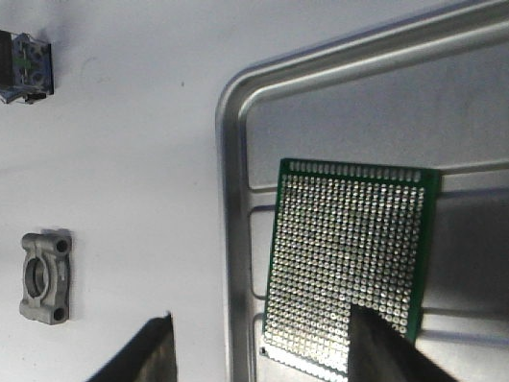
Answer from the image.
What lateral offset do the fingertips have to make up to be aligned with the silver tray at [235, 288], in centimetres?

left 0.9

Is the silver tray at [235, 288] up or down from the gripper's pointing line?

down

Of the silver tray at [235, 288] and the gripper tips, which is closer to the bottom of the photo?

the gripper tips

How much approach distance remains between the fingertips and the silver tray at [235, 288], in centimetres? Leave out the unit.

8.3

